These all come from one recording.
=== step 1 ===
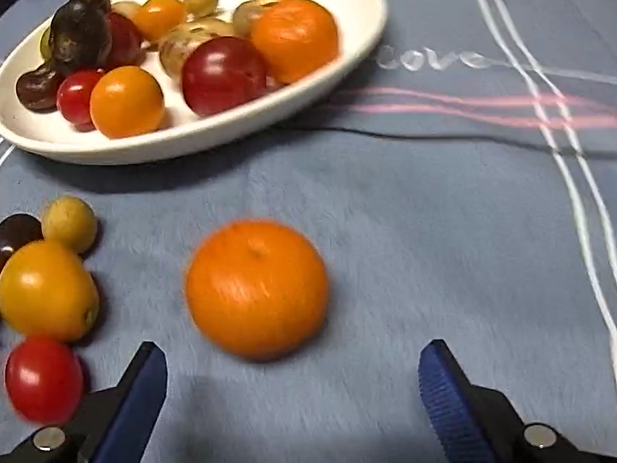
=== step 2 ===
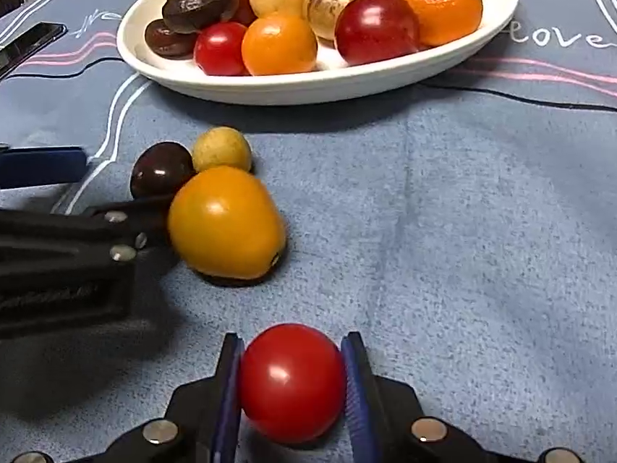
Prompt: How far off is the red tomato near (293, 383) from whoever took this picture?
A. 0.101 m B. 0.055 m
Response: A. 0.101 m

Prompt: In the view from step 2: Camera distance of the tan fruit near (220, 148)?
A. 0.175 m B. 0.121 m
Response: A. 0.175 m

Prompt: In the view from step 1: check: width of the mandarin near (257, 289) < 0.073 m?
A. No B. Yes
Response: B. Yes

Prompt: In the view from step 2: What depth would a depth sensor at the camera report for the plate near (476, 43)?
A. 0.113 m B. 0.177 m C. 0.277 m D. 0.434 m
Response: B. 0.177 m

